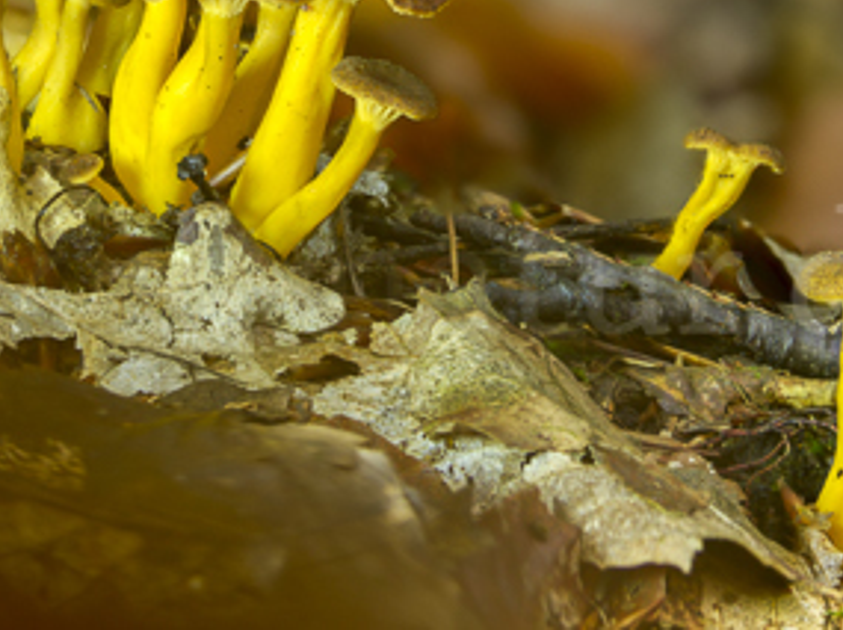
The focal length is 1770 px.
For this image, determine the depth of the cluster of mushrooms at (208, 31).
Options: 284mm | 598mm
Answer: 284mm
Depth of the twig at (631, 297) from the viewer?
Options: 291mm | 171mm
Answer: 291mm
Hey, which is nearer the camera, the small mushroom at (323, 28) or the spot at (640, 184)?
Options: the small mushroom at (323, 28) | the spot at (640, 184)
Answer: the small mushroom at (323, 28)
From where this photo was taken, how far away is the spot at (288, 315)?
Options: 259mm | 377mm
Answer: 259mm
